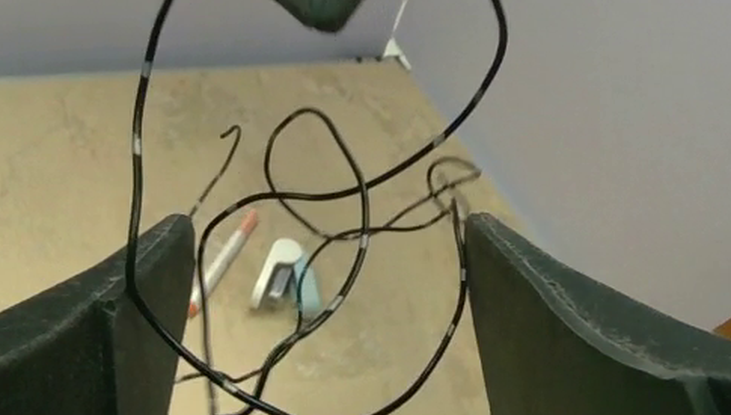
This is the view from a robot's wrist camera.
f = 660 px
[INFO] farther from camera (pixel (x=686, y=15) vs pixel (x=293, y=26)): Pixel (x=293, y=26)
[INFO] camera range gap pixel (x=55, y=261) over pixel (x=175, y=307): 38.9 centimetres
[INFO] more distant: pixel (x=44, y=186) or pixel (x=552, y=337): Pixel (x=44, y=186)
